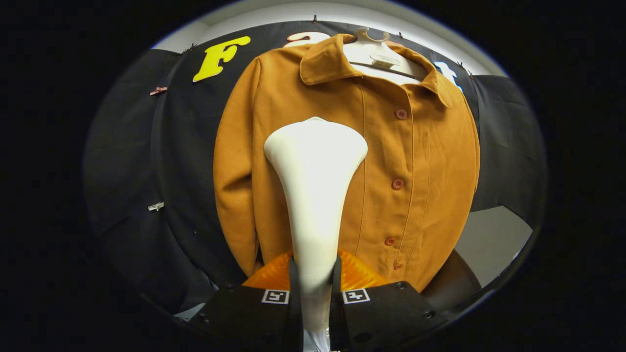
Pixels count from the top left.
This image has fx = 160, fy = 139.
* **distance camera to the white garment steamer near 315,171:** 12 centimeters
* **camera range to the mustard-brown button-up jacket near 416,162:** 17 centimeters
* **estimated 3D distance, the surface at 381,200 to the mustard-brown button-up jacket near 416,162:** 7 centimeters
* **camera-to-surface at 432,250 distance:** 20 centimeters
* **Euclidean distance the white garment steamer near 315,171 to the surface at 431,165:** 16 centimeters
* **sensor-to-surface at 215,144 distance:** 17 centimeters
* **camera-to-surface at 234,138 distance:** 16 centimeters
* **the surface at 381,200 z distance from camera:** 18 centimeters
